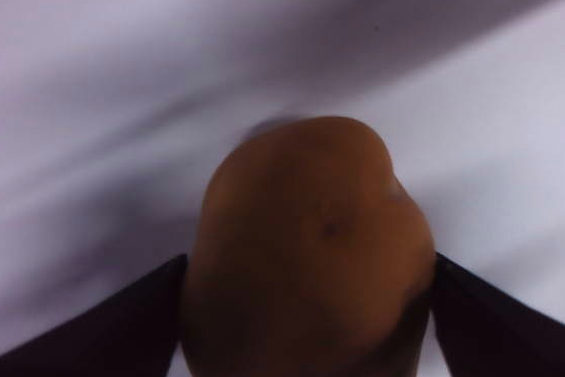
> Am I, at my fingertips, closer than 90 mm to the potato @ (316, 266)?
Yes.
